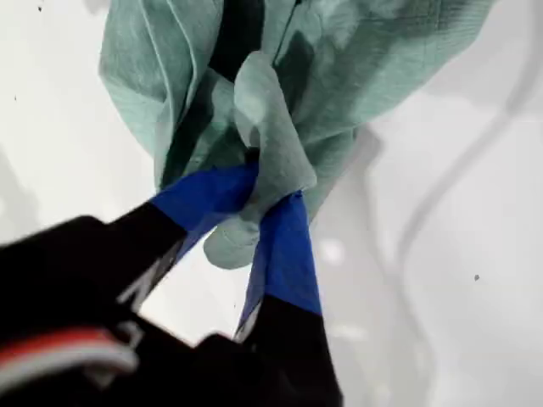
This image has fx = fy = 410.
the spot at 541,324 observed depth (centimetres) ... 20.9
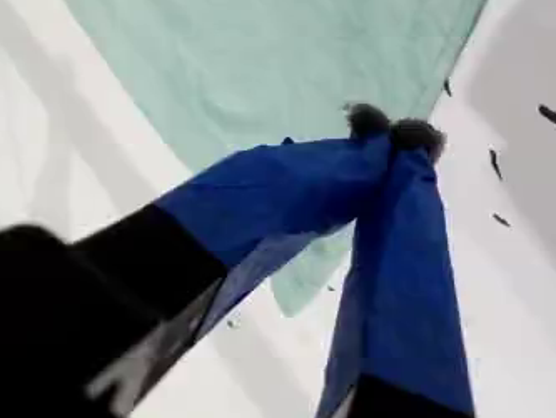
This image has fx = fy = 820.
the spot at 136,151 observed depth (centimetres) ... 38.4
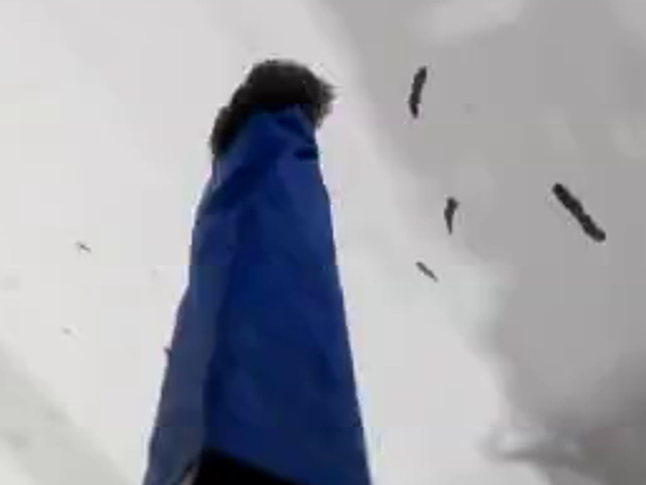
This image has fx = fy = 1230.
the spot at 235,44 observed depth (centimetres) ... 24.1
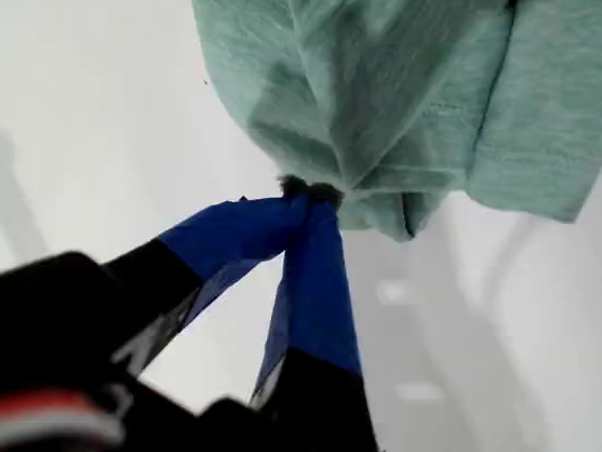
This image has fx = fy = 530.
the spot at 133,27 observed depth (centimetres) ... 23.2
